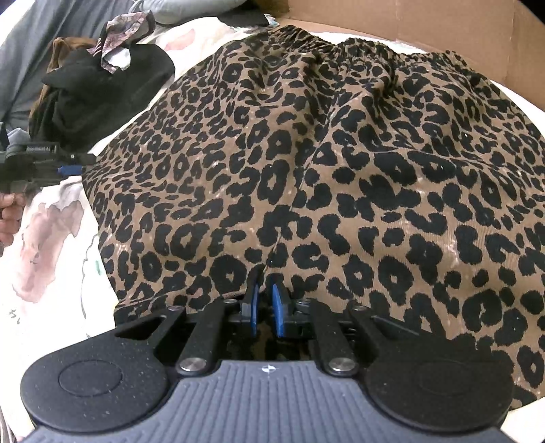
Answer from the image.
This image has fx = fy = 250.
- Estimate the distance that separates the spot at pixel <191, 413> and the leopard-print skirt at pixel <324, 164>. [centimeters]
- 15.8 centimetres
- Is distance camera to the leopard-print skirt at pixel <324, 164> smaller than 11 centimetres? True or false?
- false
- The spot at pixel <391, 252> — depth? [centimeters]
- 13.3 centimetres
